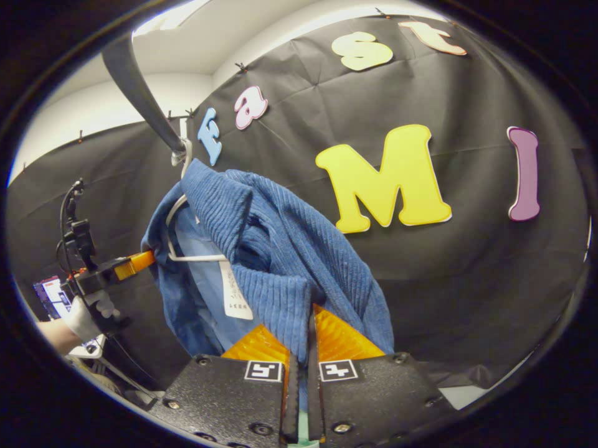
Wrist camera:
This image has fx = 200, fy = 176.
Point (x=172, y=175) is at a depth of 963 mm.
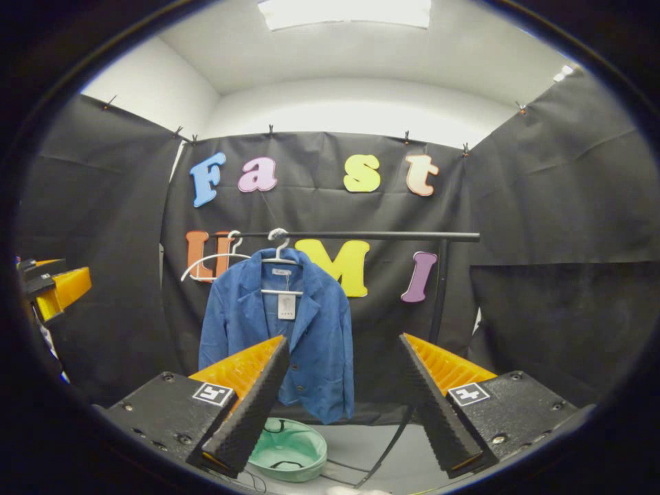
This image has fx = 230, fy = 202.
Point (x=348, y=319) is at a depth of 608 mm.
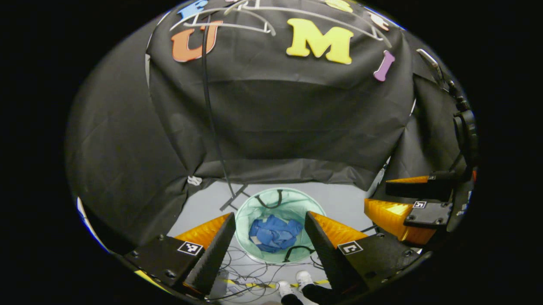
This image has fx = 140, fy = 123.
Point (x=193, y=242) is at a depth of 76 mm.
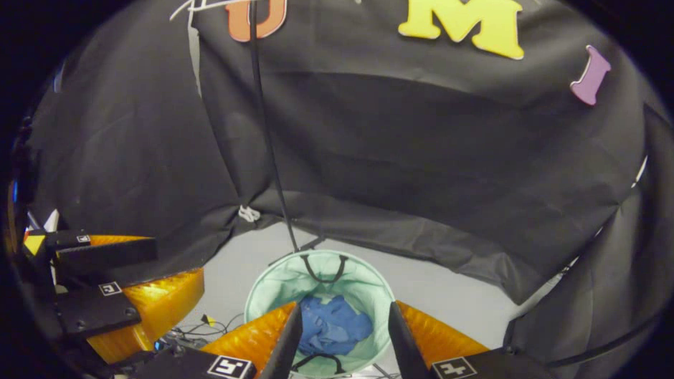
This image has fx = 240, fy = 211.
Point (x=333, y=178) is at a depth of 865 mm.
